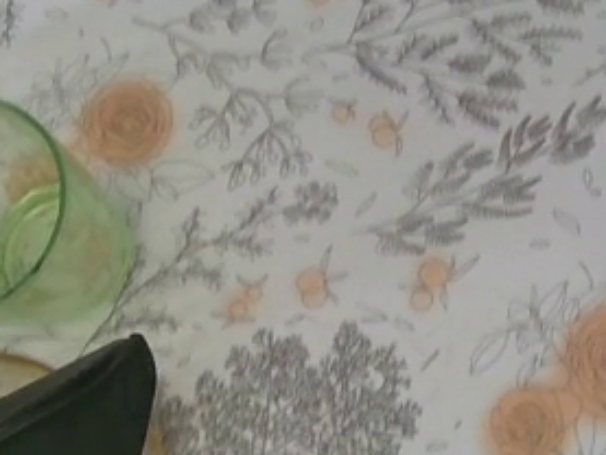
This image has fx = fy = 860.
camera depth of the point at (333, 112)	355 mm.
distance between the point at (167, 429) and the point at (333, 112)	141 mm.
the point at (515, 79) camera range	344 mm.
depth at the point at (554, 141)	334 mm.
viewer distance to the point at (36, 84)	384 mm.
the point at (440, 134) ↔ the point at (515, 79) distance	38 mm.
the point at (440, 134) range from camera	344 mm.
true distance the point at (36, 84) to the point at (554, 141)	218 mm.
